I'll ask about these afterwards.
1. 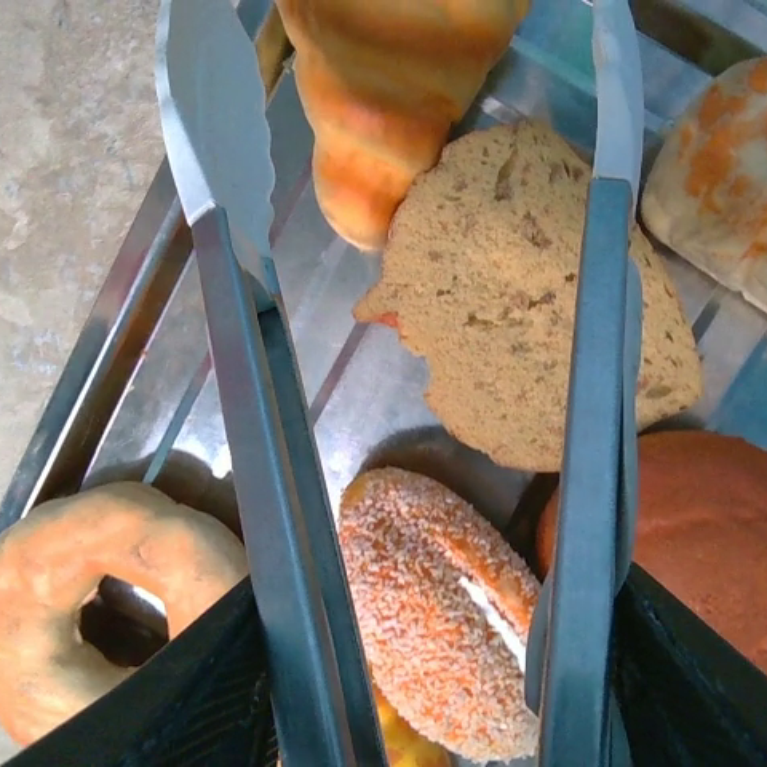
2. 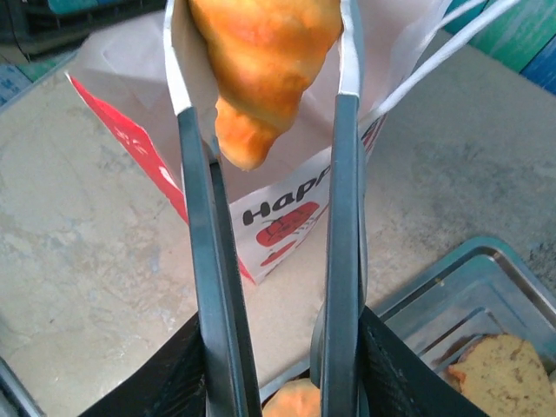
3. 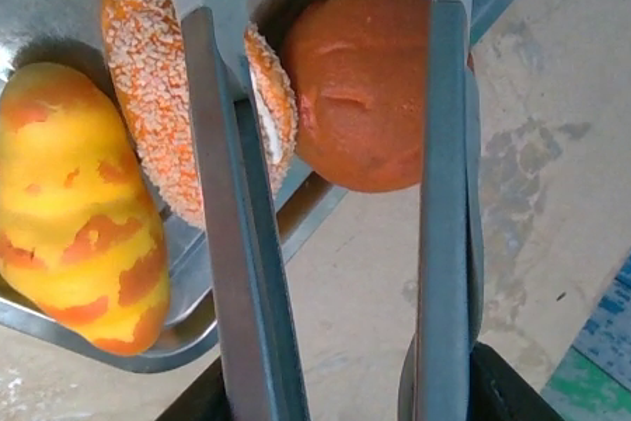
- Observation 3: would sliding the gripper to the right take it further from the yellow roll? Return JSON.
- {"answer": true}
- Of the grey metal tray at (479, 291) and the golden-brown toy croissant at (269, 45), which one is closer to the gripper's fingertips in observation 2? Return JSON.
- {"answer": "golden-brown toy croissant"}
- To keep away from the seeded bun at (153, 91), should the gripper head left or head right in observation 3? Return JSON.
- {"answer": "right"}
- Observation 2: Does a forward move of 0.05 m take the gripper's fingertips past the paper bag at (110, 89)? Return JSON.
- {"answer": false}
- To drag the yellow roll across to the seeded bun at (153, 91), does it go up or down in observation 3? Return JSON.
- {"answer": "up"}
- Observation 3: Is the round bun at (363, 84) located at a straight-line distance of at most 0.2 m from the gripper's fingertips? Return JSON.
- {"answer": true}
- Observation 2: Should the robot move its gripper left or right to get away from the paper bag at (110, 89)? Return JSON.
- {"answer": "right"}
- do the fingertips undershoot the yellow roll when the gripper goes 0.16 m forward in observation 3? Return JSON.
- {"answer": false}
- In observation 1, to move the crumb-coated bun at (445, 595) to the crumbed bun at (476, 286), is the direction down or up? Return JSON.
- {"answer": "up"}
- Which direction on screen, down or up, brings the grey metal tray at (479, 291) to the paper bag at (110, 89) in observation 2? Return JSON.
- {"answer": "up"}
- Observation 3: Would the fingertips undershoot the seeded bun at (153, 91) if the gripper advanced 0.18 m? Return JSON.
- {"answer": false}
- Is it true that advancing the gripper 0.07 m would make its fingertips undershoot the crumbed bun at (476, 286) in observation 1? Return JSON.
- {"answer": true}
